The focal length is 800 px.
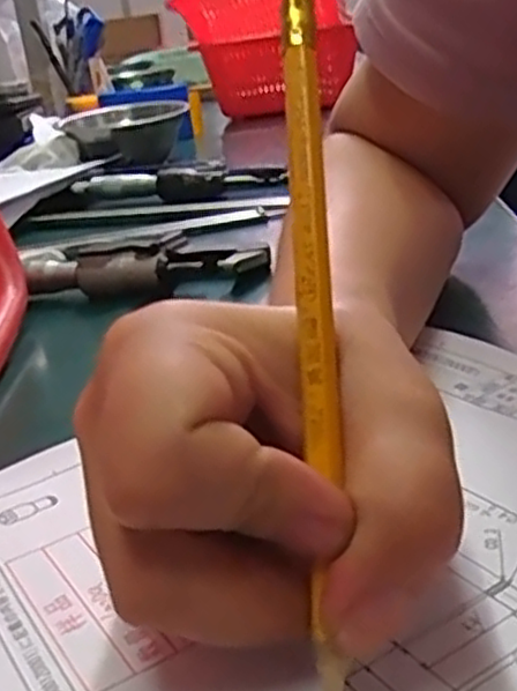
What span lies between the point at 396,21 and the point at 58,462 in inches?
7.61

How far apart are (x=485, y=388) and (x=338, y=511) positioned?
13.8 centimetres

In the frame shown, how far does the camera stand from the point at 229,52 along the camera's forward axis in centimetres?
99.7

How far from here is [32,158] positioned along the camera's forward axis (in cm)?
75.0

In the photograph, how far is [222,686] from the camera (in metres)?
0.16

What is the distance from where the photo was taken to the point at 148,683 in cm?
16.1

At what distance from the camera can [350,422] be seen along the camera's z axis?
0.16 meters

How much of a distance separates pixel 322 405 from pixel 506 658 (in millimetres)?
62

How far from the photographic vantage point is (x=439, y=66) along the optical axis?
0.29 m

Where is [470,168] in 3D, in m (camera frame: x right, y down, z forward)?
(0.087, -0.072, 0.334)

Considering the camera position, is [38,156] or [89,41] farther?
[89,41]

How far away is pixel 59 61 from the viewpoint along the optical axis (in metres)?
1.01

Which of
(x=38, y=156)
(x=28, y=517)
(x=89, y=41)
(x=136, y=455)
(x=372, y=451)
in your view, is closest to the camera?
(x=136, y=455)

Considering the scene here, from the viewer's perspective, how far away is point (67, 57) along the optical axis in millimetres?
1018

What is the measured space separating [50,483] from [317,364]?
0.396 ft

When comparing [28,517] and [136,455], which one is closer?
[136,455]

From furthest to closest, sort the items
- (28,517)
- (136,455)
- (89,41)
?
(89,41), (28,517), (136,455)

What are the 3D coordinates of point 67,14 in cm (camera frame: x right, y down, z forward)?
(-23.8, -41.0, 103.1)

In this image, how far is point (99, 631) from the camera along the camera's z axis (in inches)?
7.05

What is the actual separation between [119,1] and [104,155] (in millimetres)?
2068

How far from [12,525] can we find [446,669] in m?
0.13

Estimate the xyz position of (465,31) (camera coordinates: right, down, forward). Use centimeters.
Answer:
(6.9, -10.4, 27.6)

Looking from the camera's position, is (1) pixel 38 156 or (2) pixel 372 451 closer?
(2) pixel 372 451
